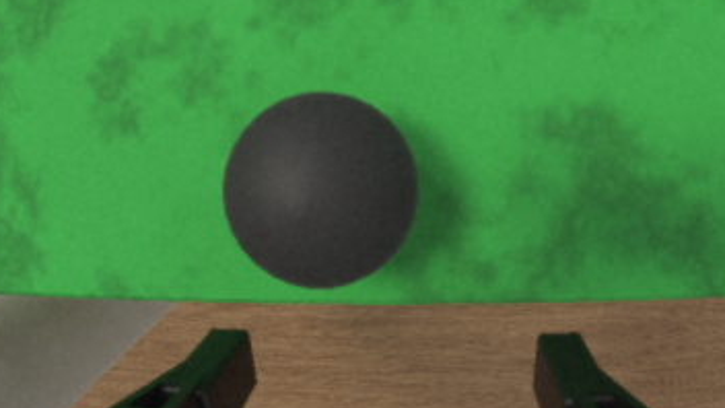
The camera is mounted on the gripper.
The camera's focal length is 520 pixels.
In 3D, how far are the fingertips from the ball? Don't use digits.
Five centimetres.
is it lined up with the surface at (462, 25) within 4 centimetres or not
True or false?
False.
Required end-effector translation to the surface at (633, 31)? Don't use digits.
Right by six centimetres, up by eight centimetres, forward by two centimetres.
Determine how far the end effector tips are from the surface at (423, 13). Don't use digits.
Eight centimetres.
